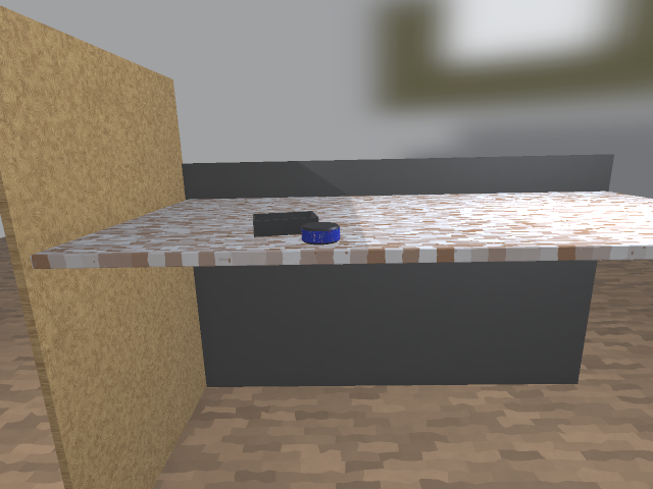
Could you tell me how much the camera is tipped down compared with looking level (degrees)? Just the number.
14
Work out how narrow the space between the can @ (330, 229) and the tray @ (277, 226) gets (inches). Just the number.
1.4
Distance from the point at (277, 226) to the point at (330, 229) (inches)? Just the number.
6.2
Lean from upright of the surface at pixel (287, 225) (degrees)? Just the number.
0
